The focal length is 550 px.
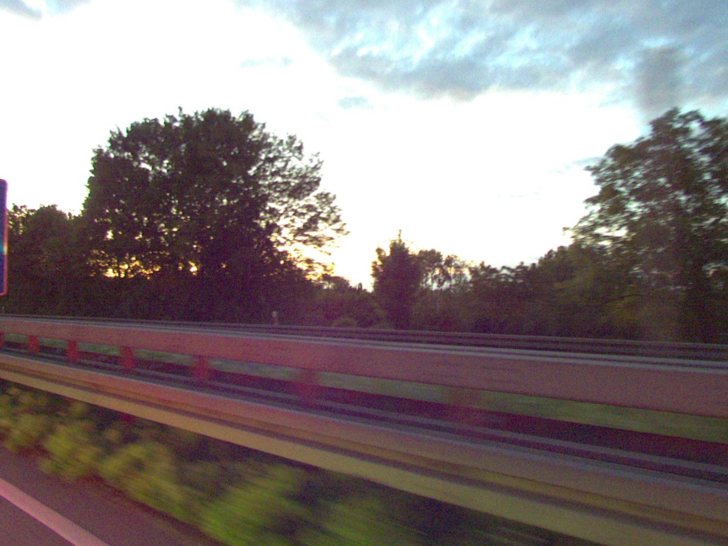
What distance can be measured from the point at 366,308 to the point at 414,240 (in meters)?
20.4

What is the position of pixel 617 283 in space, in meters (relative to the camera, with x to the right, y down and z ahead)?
(12.52, 0.51, 27.98)

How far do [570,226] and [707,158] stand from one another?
25.1ft

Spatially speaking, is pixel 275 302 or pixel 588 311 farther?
pixel 275 302

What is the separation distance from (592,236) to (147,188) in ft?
81.5

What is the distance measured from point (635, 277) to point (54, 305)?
42.9 meters

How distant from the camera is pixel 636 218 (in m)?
30.0

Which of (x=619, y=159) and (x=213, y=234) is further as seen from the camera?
(x=619, y=159)

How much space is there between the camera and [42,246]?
40352mm

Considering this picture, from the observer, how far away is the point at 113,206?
98.1 ft

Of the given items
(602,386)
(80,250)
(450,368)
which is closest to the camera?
(602,386)

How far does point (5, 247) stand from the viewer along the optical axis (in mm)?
15338

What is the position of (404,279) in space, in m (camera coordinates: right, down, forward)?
(2.47, 0.38, 34.68)

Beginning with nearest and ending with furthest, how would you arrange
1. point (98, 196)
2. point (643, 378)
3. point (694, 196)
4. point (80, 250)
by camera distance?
point (643, 378)
point (694, 196)
point (98, 196)
point (80, 250)

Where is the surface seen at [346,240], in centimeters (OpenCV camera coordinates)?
(-95, -165, 2946)

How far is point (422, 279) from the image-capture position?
1461 inches

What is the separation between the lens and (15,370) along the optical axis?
663 cm

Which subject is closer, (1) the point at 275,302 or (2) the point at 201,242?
(2) the point at 201,242

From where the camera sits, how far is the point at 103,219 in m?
32.5

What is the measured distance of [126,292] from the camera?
1346 inches

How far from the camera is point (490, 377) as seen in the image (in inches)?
480

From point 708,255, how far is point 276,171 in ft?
68.2

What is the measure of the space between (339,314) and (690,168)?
3406 cm
